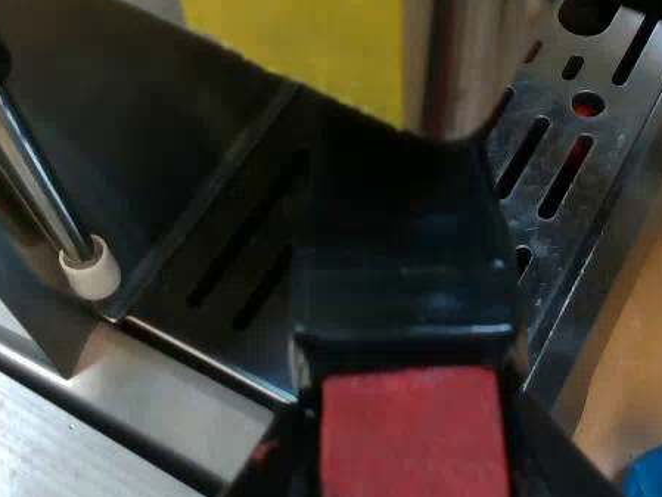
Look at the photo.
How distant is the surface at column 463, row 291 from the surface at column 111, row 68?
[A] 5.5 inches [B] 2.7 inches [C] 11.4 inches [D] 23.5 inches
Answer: A
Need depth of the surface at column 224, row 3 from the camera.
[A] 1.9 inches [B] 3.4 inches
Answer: B
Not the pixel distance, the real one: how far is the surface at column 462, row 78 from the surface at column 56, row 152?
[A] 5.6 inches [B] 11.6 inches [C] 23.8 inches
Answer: A
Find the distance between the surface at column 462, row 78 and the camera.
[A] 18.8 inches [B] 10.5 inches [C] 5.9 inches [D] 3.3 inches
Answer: D
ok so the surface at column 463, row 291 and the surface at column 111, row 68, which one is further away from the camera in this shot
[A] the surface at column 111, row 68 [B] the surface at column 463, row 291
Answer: A
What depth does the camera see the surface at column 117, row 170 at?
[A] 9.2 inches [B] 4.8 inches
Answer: A
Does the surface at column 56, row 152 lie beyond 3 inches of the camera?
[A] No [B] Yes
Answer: B
